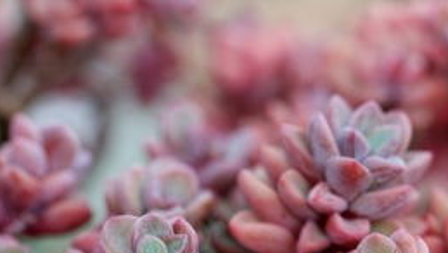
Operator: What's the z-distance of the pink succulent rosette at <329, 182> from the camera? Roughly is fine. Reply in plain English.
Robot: The pink succulent rosette at <329, 182> has a depth from the camera of 0.27 m.
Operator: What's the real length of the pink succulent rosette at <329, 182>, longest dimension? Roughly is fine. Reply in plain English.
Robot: From one end to the other, the pink succulent rosette at <329, 182> is roughly 0.03 m.
